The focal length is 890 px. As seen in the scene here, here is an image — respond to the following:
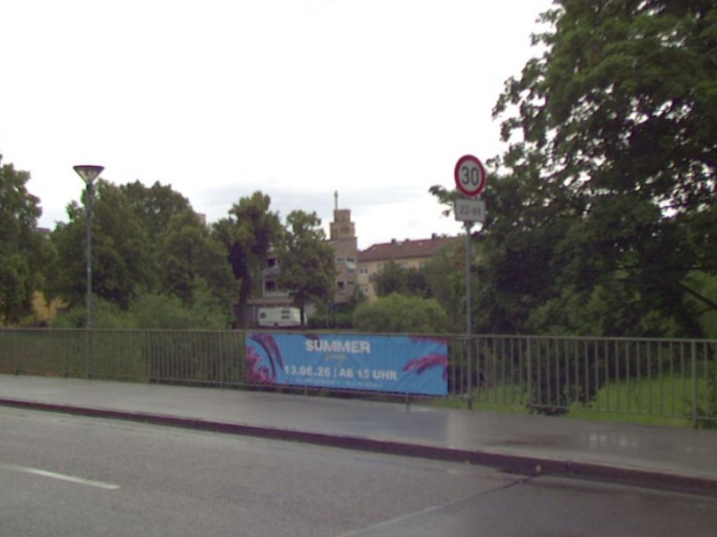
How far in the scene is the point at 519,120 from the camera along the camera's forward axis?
21.5 metres

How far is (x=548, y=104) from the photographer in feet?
65.2

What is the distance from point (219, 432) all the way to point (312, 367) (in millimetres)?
3339

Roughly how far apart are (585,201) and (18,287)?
4634 centimetres

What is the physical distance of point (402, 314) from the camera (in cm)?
7271

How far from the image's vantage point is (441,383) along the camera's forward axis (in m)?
12.6

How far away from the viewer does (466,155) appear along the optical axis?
12.4 meters

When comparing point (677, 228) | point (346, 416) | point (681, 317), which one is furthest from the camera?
point (681, 317)

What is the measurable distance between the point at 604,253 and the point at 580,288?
0.77m

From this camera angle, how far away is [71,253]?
217 feet

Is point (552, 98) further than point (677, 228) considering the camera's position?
Yes

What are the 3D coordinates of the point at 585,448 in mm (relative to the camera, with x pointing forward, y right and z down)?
(11145, 2796, 2175)

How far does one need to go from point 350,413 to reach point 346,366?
5.99 ft

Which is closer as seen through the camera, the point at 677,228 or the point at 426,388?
the point at 426,388

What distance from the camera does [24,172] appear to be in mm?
61795

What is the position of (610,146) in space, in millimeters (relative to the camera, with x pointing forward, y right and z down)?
(22455, 6218, -2929)

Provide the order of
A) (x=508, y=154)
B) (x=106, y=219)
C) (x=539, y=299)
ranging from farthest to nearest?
(x=106, y=219) > (x=508, y=154) > (x=539, y=299)

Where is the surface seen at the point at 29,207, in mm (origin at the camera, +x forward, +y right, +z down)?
(60769, -22967, -4164)

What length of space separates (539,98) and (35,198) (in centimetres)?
4801

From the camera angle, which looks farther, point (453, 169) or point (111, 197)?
point (111, 197)

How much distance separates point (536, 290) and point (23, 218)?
4771cm

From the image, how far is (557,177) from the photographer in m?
21.0

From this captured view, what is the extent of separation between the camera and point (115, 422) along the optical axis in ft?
40.3
